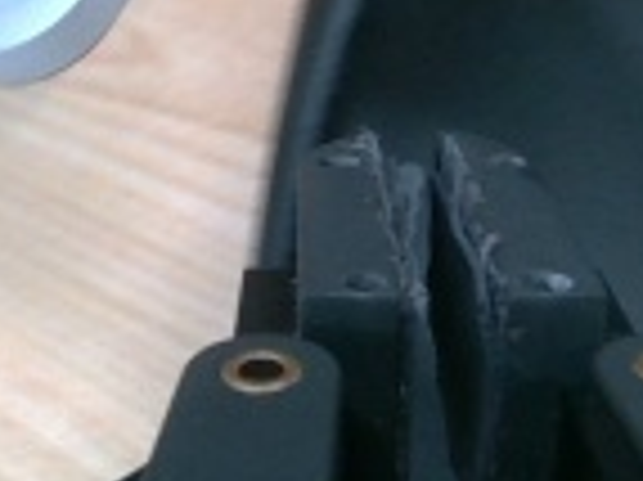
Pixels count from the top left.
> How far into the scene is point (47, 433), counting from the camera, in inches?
About 6.8 in
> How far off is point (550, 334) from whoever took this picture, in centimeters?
About 7.5 cm
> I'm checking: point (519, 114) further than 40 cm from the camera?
No
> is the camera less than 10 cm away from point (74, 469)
No
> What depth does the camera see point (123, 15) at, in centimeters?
About 20.1 cm
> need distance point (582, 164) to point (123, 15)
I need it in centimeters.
About 9.9 cm
